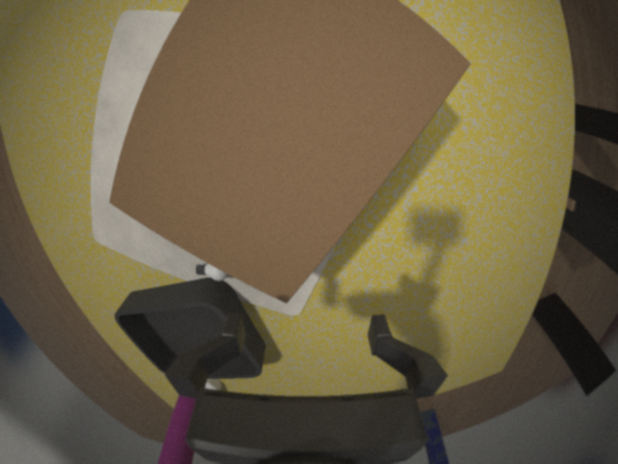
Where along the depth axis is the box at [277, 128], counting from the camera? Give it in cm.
13.3

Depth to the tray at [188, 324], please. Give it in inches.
12.5

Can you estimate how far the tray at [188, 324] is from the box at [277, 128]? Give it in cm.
30.1

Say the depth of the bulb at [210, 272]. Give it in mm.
252

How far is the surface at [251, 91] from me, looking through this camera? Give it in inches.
4.9

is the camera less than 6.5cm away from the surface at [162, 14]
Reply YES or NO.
NO

